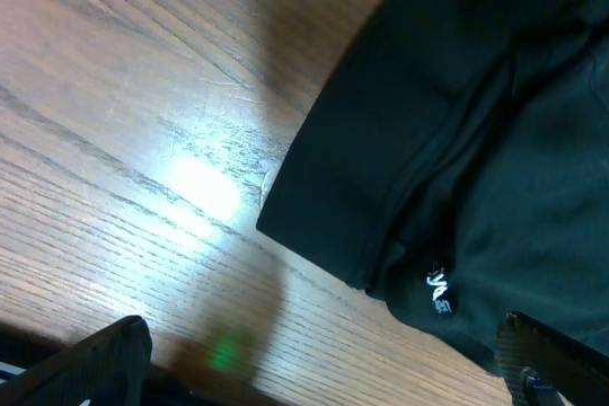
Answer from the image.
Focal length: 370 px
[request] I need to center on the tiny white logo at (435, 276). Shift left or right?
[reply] Right.
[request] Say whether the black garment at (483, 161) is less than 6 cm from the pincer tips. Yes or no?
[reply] No.
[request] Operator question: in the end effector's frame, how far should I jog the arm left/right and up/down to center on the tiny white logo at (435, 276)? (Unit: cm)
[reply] Right 6.1 cm, down 5.1 cm.
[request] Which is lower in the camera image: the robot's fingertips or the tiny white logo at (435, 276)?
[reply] The robot's fingertips.
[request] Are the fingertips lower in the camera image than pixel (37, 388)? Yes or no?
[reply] No.
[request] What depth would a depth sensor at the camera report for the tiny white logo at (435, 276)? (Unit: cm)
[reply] 19.8 cm.
